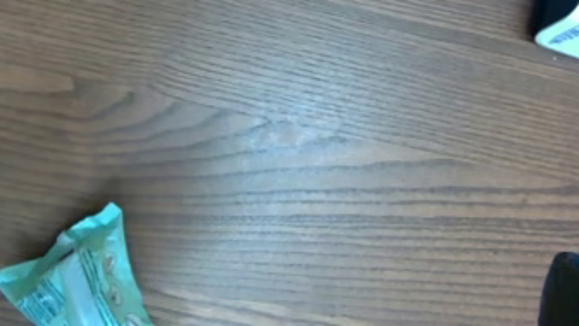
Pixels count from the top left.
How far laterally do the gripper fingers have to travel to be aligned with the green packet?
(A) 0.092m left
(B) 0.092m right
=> A
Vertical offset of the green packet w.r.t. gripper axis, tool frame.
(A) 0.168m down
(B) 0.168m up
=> A
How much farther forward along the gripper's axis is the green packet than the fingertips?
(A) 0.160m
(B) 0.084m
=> A
